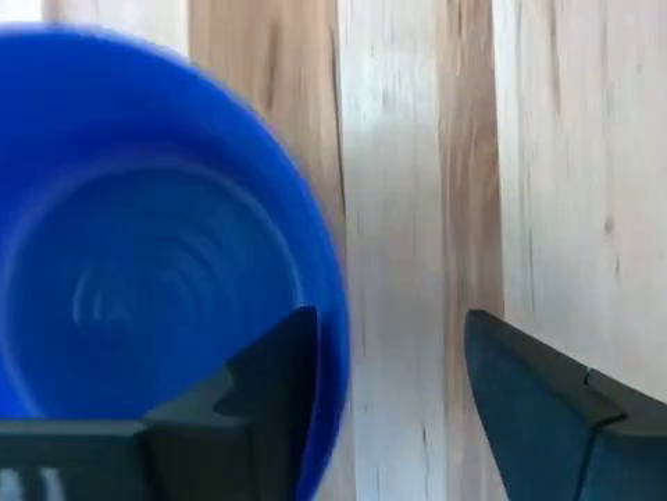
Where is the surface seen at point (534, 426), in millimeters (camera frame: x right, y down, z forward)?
(33, 29, 72)

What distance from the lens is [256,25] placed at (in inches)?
5.28

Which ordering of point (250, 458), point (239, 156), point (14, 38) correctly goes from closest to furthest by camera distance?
point (250, 458) → point (14, 38) → point (239, 156)

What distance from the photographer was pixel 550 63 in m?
0.13

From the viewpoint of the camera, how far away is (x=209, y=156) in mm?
120

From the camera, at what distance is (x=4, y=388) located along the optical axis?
129 mm

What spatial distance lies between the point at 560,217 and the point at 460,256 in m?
0.03

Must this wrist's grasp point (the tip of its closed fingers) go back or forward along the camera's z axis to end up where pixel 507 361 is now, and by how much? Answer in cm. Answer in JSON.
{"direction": "back", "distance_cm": 2.8}

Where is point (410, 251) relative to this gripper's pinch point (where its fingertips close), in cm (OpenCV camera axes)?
(0.6, -2.0, 2.2)

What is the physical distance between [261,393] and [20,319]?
0.335 ft

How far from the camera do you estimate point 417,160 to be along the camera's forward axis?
0.13 m

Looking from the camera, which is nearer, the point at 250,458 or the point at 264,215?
the point at 250,458

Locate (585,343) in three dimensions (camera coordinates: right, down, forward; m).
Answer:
(0.073, 0.027, 0.126)

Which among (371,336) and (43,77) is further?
(371,336)

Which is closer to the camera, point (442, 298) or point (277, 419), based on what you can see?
point (277, 419)

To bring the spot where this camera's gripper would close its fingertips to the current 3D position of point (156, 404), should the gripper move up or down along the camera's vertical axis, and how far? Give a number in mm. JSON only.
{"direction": "down", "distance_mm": 24}

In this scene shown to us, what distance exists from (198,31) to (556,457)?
14.0cm

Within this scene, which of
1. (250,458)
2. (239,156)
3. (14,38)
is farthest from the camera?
(239,156)

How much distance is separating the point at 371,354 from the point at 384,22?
9.7 cm

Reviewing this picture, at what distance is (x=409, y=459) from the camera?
13.1 centimetres

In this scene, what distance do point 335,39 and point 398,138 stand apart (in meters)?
0.03

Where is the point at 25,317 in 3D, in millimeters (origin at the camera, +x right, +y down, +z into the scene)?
(-86, 19, 131)

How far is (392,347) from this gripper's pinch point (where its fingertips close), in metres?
0.02

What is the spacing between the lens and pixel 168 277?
0.13 m

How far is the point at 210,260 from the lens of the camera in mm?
127

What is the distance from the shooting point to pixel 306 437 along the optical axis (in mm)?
95

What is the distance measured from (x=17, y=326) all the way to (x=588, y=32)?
0.18 m
